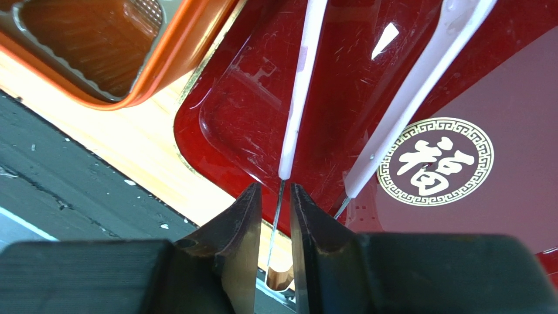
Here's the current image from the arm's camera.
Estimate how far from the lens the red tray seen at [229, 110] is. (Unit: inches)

6.0

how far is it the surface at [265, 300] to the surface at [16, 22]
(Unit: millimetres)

242

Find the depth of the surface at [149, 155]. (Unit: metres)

0.183

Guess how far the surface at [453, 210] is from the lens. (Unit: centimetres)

16.0

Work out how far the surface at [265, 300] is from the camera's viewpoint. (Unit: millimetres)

245

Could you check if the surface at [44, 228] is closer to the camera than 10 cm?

no

